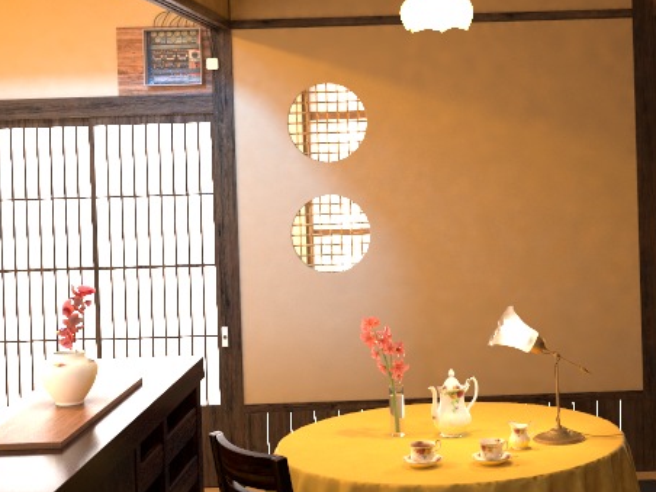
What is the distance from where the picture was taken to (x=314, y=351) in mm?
6989

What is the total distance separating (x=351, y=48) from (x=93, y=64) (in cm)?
137

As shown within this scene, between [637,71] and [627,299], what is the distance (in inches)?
48.2

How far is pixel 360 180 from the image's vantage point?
6887mm

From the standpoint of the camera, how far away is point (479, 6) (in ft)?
22.2

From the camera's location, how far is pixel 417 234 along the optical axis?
22.6 ft

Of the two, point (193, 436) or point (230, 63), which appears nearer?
point (193, 436)

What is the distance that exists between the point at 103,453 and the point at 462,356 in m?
3.35

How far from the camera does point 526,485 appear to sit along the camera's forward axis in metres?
4.30

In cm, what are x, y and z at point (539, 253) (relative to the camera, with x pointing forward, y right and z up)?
(684, 113, -4)

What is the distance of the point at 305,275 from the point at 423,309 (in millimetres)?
655

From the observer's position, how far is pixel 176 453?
493 cm

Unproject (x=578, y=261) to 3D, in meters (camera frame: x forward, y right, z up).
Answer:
(6.82, 1.34, -0.09)

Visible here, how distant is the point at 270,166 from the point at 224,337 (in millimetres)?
942

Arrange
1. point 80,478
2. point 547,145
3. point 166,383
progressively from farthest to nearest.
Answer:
1. point 547,145
2. point 166,383
3. point 80,478

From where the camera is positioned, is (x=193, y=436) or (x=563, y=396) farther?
(x=563, y=396)

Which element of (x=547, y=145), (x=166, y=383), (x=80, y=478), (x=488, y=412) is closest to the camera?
(x=80, y=478)

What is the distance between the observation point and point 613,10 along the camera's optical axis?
263 inches

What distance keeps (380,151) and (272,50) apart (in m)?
0.79

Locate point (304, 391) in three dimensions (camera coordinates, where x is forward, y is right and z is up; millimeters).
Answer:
(7012, -121, -773)

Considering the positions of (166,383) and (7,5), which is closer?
(166,383)

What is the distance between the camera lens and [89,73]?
274 inches

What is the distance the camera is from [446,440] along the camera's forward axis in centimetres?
488
